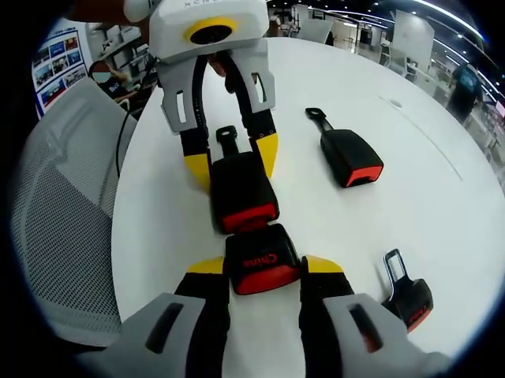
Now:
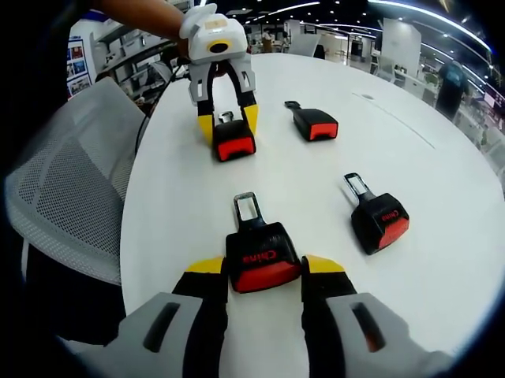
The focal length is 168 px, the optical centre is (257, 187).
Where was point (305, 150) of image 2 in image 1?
[339, 200]
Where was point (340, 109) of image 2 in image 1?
[372, 123]
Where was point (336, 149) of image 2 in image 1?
[376, 196]
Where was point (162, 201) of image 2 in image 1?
[155, 271]
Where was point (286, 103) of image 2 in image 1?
[307, 111]
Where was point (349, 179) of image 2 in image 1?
[389, 260]
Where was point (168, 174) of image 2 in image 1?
[156, 227]
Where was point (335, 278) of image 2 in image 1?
on the gripper
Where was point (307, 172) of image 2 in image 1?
[341, 244]
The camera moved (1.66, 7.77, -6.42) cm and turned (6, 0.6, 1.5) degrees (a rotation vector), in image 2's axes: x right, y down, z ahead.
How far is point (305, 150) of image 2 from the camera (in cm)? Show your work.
Match in image 1: (339, 200)
Lens distortion: too large to triangulate
Depth by eye ≈ 21.3 cm
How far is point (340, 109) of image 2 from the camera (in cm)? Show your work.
Match in image 1: (372, 123)
Lens distortion: too large to triangulate
Depth by eye ≈ 30.6 cm
